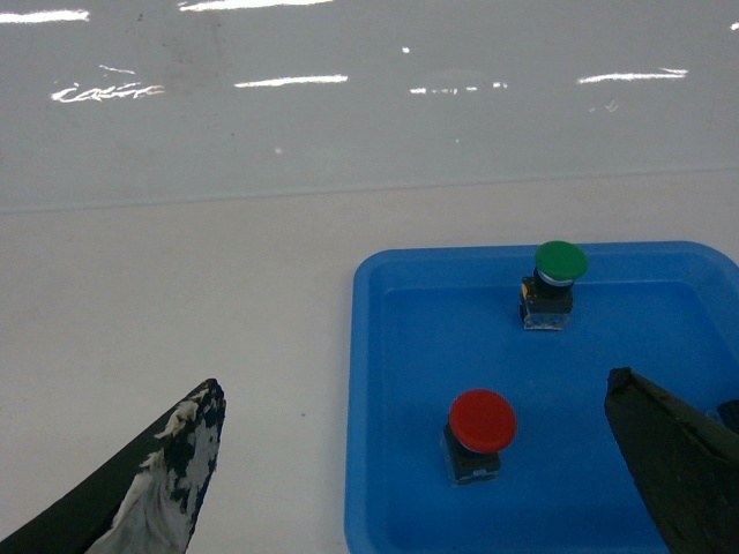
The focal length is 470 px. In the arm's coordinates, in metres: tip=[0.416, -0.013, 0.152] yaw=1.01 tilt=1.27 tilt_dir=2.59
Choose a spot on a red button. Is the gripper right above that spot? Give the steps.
Red button: pixel (480, 423)
Going straight down, the gripper lands: below the image
Offset right in the image ~ 0.042 m
Offset up in the image ~ 0.071 m
Image right, in the arm's axes = (cos(yaw), sin(yaw)) = (cos(1.01), sin(1.01)) = (0.532, 0.847)
Image up, in the arm's axes = (-sin(yaw), cos(yaw)) = (-0.847, 0.532)
Move = offset right * image right + offset up * image up = 0.042 * (0.532, 0.847) + 0.071 * (-0.847, 0.532) = (-0.038, 0.073) m
Target = tip + move = (0.416, -0.013) + (-0.038, 0.073) = (0.378, 0.060) m
Length of the move = sqrt((-0.038)**2 + 0.073**2) = 0.082 m
Lined up (within 0.02 m)? 0.082 >= 0.02, so no
